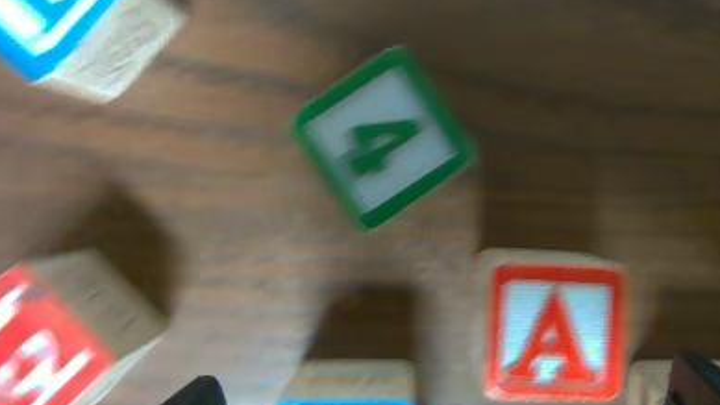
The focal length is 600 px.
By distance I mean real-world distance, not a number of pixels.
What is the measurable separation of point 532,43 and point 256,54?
0.241ft

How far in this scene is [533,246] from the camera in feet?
0.52

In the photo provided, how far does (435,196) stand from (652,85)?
6.6 cm

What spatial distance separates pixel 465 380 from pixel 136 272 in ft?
0.30

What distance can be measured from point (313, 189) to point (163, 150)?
41 mm

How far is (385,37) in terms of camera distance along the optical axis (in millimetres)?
160

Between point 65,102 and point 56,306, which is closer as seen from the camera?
point 56,306

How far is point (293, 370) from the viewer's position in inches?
6.40

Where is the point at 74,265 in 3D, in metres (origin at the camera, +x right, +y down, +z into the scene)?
(-0.069, 0.015, 0.155)

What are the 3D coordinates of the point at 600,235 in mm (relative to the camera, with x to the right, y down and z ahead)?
(65, 9, 155)

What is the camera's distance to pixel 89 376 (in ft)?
0.45

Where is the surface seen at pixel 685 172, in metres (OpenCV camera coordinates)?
(0.088, -0.008, 0.153)

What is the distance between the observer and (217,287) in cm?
16.4

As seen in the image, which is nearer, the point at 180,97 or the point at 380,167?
the point at 380,167

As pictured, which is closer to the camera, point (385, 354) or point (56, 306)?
point (56, 306)

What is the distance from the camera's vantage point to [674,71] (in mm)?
153

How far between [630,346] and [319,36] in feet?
0.39

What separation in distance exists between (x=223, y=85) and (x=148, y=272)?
0.05 meters

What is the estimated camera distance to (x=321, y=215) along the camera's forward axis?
0.531ft

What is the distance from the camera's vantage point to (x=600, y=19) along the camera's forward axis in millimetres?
155

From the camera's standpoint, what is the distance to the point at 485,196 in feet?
0.52
